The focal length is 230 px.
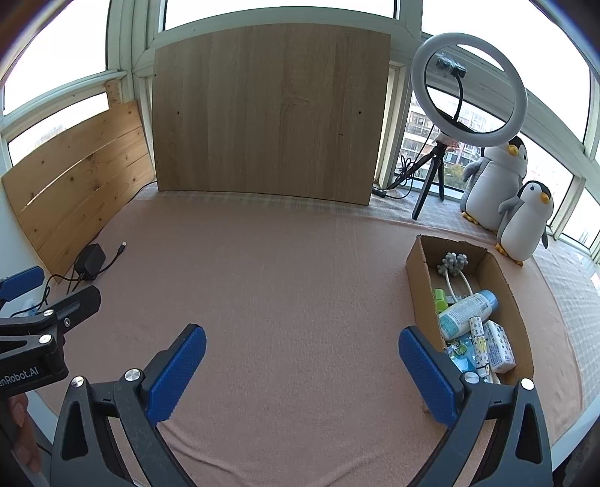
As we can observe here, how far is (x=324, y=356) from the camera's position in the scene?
0.261 m

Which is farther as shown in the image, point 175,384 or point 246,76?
point 246,76

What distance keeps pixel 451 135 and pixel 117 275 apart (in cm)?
72.2

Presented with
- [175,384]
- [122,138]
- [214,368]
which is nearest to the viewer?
[175,384]

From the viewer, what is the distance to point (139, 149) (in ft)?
1.624

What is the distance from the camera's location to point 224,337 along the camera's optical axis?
271 millimetres

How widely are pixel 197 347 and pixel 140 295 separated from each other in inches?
11.51

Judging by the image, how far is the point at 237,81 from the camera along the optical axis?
1.213ft

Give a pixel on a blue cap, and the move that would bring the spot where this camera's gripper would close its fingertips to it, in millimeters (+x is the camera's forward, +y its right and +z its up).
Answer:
[490, 300], offset (130, 285, -25)

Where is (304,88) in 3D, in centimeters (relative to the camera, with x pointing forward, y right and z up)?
(37.5, 0.8, 34.6)

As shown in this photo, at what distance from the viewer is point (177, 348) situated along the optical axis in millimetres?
81

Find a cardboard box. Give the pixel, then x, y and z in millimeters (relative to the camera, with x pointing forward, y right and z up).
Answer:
(422,277), at (292, 170, -25)

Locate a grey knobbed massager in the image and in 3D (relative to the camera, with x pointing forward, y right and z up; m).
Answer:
(455, 263), at (0.326, 0.258, -0.006)

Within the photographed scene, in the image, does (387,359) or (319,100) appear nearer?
(387,359)

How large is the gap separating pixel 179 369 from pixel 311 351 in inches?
8.24

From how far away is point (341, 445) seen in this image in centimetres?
18.4

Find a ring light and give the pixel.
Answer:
(469, 86)

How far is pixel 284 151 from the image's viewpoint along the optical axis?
457mm

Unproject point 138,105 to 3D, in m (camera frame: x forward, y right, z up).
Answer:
(0.430, -0.468, 0.448)

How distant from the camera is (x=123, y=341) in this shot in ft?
0.799

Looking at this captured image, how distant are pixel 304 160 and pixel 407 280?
31.8 cm
